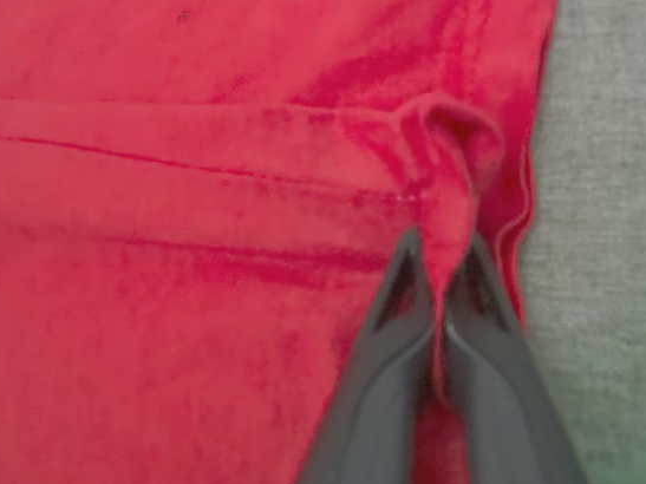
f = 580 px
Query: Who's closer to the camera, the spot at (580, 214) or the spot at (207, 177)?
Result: spot at (580, 214)
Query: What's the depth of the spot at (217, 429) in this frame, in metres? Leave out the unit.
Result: 0.105
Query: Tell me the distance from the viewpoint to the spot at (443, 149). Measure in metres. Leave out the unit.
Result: 0.097
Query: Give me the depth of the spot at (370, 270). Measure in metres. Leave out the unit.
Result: 0.102
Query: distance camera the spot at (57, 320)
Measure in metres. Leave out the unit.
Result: 0.123
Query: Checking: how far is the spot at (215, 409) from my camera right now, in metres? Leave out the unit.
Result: 0.106
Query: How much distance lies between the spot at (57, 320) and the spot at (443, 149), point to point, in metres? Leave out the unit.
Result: 0.081
